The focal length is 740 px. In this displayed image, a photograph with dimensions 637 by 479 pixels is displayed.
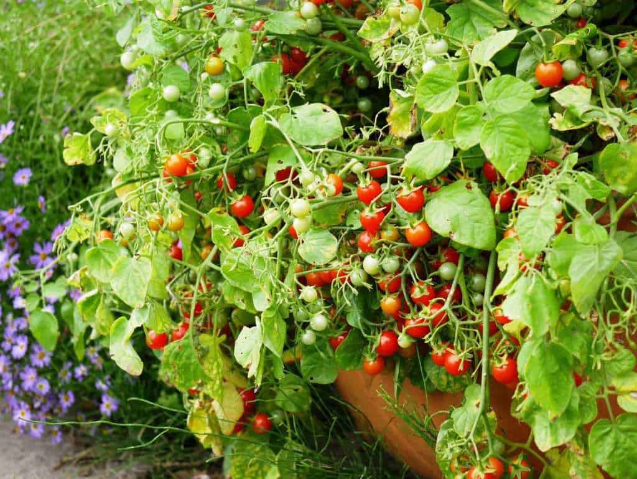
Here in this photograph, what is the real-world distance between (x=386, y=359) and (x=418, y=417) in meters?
0.11

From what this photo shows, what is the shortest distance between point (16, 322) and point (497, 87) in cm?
124

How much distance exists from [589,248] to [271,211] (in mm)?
408

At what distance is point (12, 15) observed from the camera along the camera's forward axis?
1983 millimetres

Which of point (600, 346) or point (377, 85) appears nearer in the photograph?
point (600, 346)

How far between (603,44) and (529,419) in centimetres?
57

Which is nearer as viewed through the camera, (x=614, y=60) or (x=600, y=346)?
(x=600, y=346)

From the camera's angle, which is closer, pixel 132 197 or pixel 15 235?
pixel 132 197

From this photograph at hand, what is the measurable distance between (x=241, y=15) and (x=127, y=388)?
2.99 ft

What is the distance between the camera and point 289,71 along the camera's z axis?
47.9 inches

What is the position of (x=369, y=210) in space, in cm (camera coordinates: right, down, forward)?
(7, -4, 94)

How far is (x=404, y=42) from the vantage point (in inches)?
43.6

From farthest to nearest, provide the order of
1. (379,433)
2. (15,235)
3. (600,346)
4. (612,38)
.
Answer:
1. (15,235)
2. (379,433)
3. (612,38)
4. (600,346)

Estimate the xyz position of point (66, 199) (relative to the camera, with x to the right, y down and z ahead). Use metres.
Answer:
(-0.60, -0.10, 1.75)

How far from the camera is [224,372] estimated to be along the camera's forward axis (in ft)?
4.03

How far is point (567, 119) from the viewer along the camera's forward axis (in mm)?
917

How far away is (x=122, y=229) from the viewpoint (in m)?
1.02

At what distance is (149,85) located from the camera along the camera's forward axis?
3.92 feet

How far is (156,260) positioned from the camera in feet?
3.57

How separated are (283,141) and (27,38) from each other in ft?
3.73

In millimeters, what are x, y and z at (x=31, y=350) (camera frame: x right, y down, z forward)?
(-660, 255, 1694)

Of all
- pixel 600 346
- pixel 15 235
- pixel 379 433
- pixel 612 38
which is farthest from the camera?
pixel 15 235

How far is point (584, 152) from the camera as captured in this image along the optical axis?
1045mm
